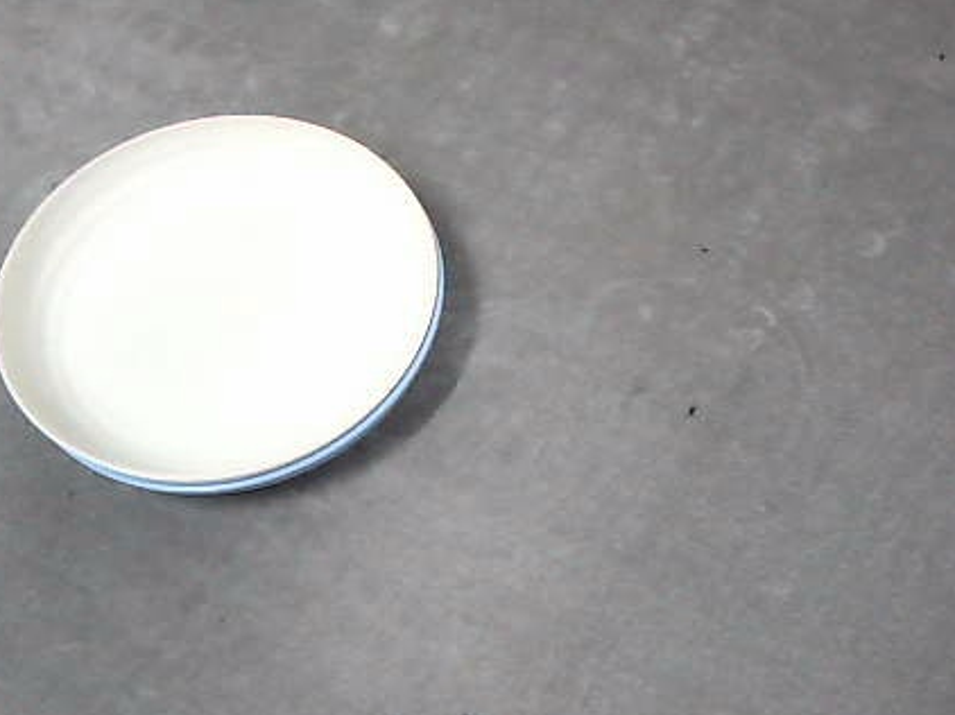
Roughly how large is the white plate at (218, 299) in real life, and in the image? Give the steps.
Actual span ≈ 19.7 cm
Opposite edges: (69, 452), (368, 152)
Span in the image = √((368 − 69)² + (452 − 152)²) = 424 px
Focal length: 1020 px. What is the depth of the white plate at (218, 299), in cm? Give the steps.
Distance from the camera = focal length × actual span / span in the image = 1020 × 19.7 / 424 = 47.4 cm
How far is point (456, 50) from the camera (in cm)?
55.8
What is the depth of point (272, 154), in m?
0.506
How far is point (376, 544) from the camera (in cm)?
42.9
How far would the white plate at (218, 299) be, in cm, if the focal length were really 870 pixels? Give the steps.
Distance from the camera = focal length × actual span / span in the image = 870 × 19.7 / 424 = 40.4 cm
